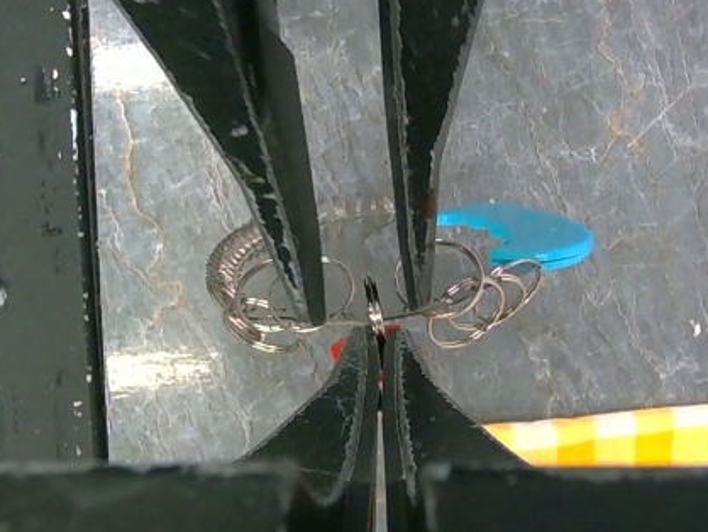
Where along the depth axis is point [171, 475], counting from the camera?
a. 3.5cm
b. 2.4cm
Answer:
a. 3.5cm
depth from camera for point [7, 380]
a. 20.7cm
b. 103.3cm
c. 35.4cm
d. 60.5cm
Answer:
c. 35.4cm
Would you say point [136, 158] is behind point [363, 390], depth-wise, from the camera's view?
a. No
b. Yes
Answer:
b. Yes
